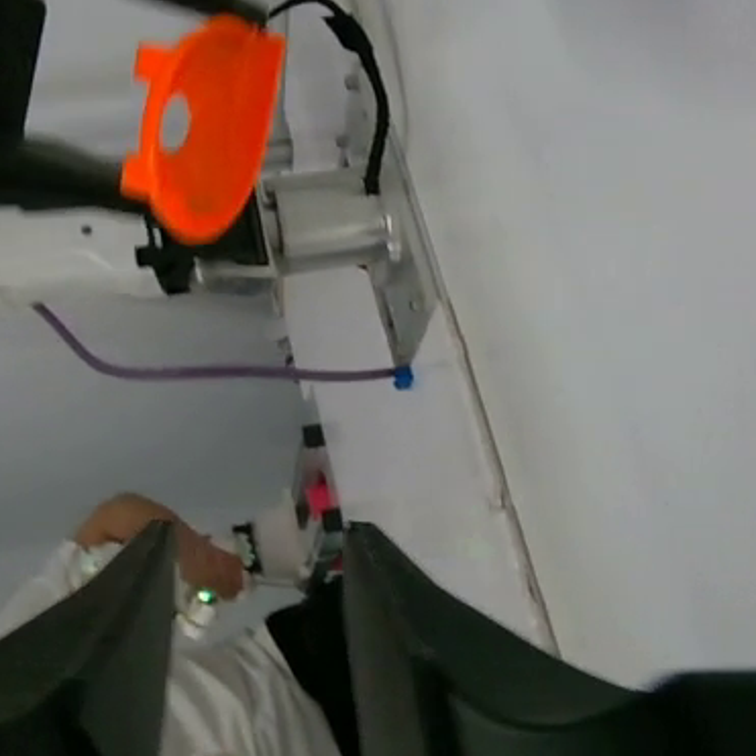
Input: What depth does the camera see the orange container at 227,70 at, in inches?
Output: 6.8 inches
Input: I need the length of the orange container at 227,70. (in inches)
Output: 1.8 inches
